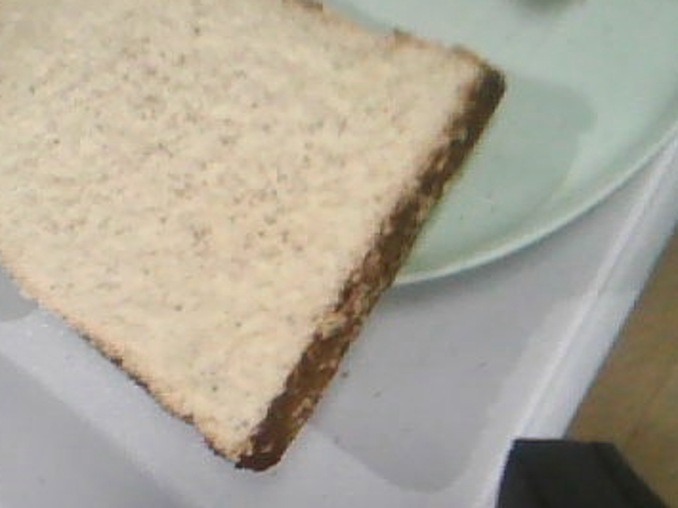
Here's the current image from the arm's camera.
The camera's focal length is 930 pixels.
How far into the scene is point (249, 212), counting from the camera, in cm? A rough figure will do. 22 cm
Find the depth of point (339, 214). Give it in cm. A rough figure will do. 21 cm
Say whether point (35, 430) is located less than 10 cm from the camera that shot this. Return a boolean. False
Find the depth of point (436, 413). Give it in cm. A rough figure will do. 24 cm
